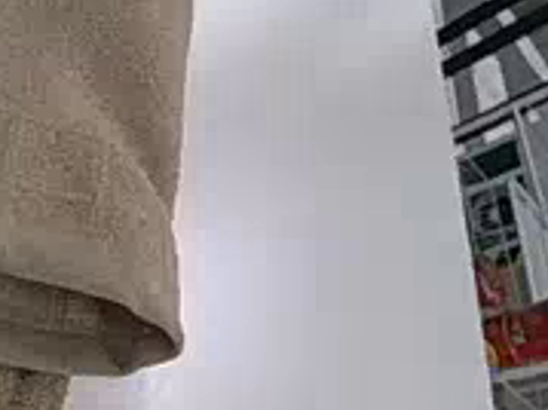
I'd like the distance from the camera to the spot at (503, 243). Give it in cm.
From where the picture was taken, the spot at (503, 243) is about 239.8 cm away.

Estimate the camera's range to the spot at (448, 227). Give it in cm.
Seen from the camera, the spot at (448, 227) lies at a depth of 56.7 cm.

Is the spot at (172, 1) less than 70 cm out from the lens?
yes

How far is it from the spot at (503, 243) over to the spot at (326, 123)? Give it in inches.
The vector from the spot at (503, 243) to the spot at (326, 123) has a length of 82.0 in.

